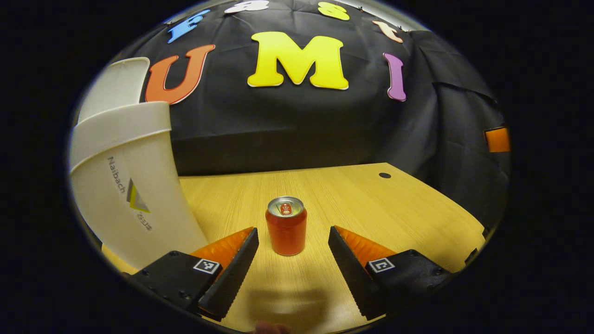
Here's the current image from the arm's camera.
- I need the width of the red pop can. Report lengths in cm. Leave out the unit.
= 5.3
- Which is the closer of the two, the red pop can or the wooden desktop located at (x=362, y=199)?
= red pop can
